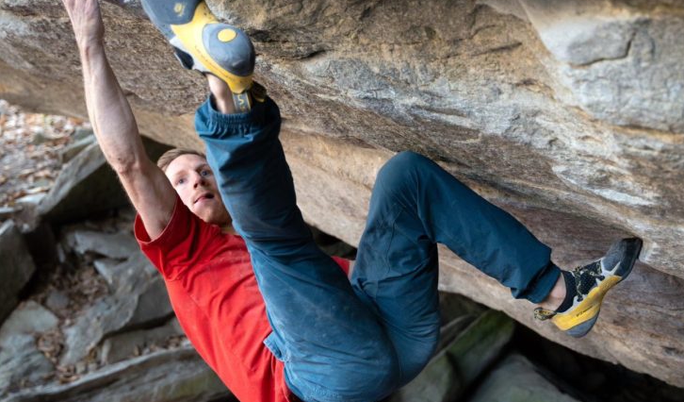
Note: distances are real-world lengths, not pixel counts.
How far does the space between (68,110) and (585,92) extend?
4403 mm

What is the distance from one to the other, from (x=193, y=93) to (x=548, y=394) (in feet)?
9.88

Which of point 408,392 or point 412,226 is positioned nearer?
point 412,226

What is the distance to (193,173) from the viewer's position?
3.18 metres

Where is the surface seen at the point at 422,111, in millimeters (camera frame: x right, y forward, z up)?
(252, 2332, 278)

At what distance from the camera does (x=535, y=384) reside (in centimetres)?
497

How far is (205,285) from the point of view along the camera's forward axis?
288 cm

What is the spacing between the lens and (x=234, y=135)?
1927 millimetres

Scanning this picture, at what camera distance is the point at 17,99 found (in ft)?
17.4

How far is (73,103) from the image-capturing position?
16.7ft

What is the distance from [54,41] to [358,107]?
160 centimetres

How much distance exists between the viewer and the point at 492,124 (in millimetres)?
2196

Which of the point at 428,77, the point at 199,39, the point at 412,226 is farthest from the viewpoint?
the point at 412,226

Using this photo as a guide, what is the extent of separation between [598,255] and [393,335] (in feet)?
3.14

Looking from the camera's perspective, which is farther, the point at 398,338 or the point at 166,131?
the point at 166,131

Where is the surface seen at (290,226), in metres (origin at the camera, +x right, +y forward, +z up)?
(-0.15, 2.19, -0.07)

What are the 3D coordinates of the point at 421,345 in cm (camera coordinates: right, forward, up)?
(29, 273, -53)

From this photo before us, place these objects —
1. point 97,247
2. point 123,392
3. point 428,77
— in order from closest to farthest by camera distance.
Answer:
point 428,77
point 123,392
point 97,247

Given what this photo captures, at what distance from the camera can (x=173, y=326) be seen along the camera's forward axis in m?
5.53

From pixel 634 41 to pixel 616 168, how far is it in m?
0.47

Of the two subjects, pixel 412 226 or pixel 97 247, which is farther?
pixel 97 247

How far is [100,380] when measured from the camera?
4.82 meters

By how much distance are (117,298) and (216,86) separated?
4.05 m
